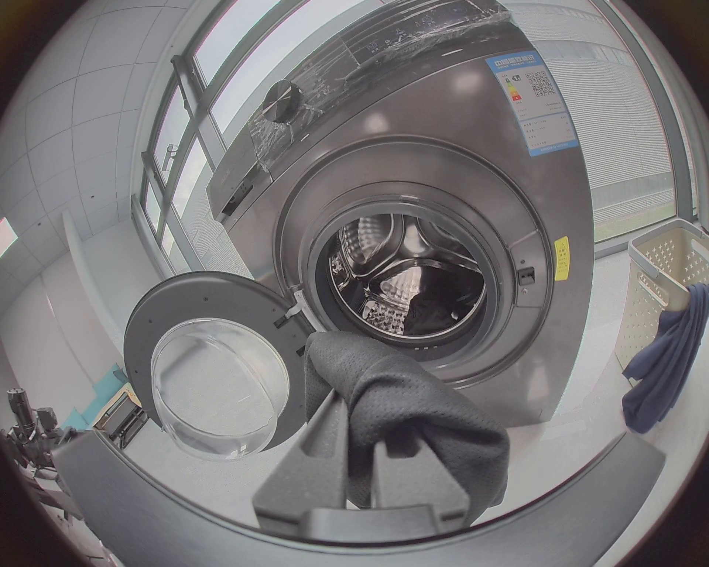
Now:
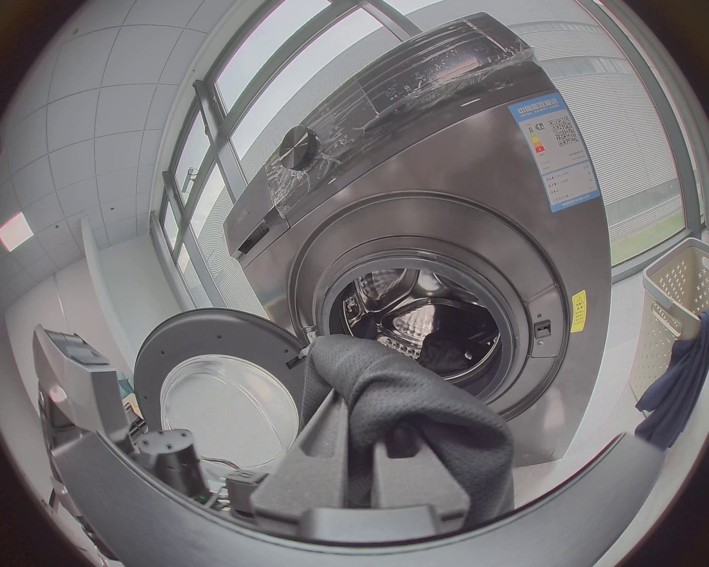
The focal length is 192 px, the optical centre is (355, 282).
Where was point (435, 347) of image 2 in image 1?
[421, 308]
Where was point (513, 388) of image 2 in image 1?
[499, 340]
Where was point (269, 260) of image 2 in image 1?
[253, 219]
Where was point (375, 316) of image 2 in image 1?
[362, 281]
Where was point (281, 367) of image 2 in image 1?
[269, 328]
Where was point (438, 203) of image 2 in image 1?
[420, 147]
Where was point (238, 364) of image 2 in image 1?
[226, 325]
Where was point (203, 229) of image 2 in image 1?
[185, 210]
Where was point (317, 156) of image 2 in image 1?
[300, 107]
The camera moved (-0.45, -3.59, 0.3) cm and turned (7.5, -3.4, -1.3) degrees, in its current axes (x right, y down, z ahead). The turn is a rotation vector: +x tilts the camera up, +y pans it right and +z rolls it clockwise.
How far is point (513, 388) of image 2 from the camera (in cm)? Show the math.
Match in image 1: (499, 340)
Lens distortion: too large to triangulate
Estimated depth ≈ 21.6 cm
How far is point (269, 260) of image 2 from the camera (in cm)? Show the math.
Match in image 1: (253, 219)
Lens distortion: too large to triangulate
Estimated depth ≈ 33.6 cm
